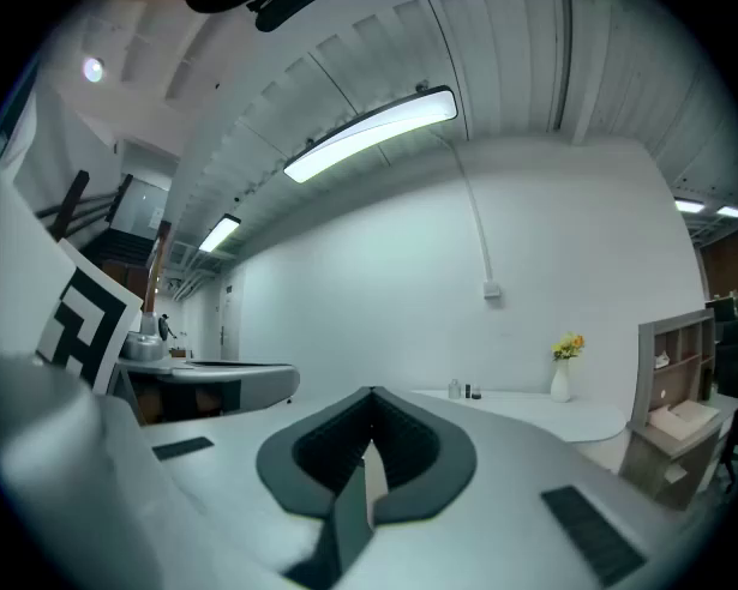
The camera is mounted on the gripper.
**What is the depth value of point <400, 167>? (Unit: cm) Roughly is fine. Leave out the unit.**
138

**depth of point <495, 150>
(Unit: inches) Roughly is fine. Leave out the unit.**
39

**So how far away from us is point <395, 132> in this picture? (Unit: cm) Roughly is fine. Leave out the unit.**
84

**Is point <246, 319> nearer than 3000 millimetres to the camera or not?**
Yes

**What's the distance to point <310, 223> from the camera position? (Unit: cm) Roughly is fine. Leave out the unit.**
183

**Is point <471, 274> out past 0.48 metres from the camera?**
Yes

